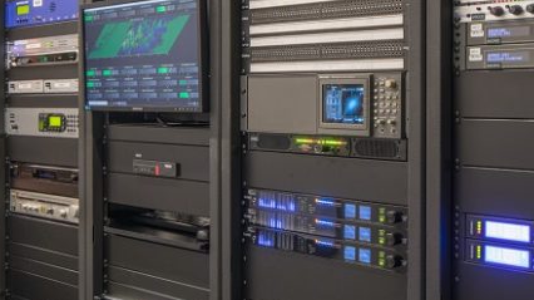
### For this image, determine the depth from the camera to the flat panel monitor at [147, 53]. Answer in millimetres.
Roughly 3068 mm.

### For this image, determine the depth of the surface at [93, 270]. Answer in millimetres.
Roughly 3372 mm.

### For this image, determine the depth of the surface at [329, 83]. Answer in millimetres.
Roughly 2663 mm.

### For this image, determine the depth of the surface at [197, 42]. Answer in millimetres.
Roughly 2902 mm.

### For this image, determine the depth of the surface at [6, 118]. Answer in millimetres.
Roughly 3801 mm.

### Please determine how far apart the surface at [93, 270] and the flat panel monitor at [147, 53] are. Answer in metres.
approx 0.718 m

